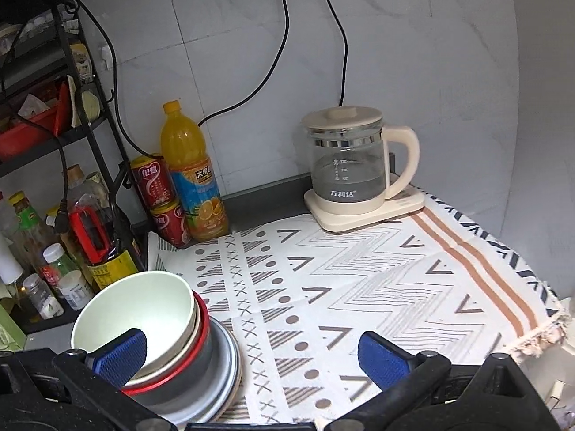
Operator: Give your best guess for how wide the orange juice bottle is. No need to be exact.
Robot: 79mm.
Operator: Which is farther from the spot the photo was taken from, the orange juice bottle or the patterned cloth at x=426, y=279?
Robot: The orange juice bottle.
